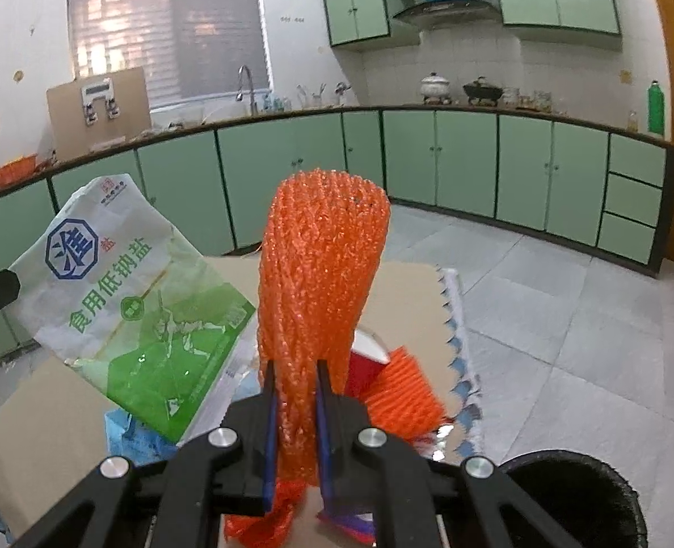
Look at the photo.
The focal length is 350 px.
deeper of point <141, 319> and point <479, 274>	point <479, 274>
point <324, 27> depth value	8.0ft
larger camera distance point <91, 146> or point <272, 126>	point <272, 126>
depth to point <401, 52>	8.3ft
